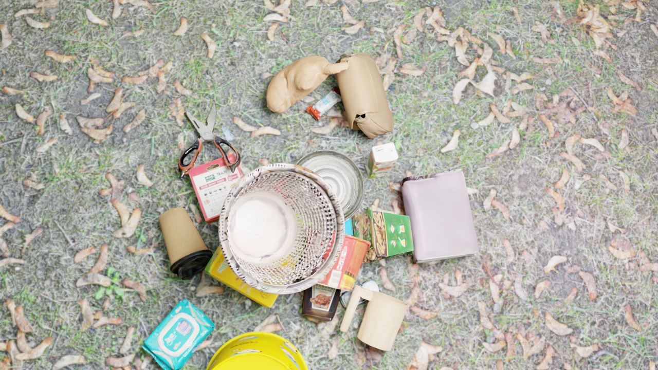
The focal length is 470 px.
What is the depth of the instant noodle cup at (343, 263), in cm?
98.1
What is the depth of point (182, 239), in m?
0.978
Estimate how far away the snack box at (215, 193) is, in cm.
108.1
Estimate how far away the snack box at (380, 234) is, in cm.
106.3
